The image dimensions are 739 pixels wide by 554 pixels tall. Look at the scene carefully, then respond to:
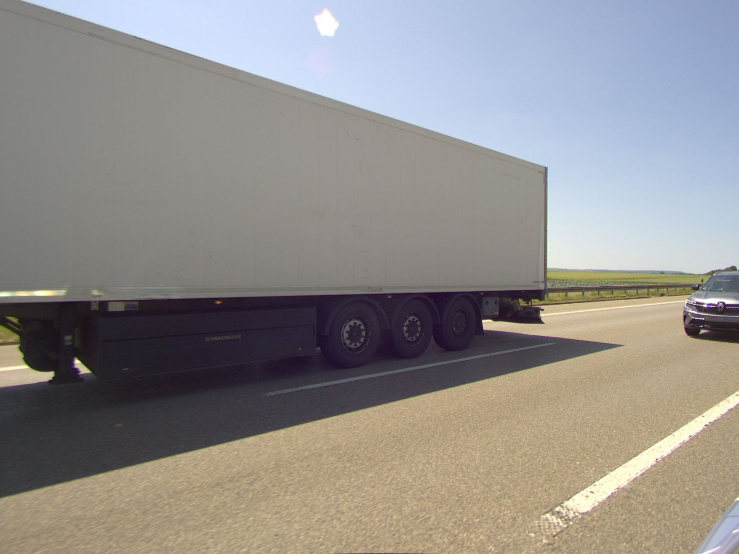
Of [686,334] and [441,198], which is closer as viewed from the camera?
[441,198]

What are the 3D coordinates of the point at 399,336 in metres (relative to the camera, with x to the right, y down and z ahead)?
(0.53, 0.98, 7.86)

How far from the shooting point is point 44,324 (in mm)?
5801

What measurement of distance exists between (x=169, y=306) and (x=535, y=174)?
8.27 meters

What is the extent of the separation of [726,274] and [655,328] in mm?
2212

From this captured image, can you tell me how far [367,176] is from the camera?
24.2 ft

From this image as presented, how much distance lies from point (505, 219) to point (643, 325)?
6418mm

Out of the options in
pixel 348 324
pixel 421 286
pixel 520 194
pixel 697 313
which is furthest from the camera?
pixel 697 313

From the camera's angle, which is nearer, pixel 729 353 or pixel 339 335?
pixel 339 335

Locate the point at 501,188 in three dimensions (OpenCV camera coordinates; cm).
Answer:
(282, -181, 964)

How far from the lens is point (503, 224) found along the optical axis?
9714 mm

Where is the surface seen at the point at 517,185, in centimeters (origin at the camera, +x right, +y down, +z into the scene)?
(329, -195, 1004)

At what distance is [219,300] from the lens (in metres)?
6.26

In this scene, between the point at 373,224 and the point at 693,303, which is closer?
the point at 373,224

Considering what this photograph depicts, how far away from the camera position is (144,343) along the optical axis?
18.7 ft

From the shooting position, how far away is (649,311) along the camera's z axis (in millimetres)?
17794

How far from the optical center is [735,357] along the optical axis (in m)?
8.06

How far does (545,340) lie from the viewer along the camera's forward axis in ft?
33.4

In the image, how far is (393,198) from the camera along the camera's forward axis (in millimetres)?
7711

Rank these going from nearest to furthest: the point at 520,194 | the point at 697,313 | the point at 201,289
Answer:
1. the point at 201,289
2. the point at 520,194
3. the point at 697,313

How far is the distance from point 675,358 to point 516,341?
2979mm

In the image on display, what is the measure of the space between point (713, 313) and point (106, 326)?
487 inches

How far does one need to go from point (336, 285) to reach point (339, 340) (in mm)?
1137
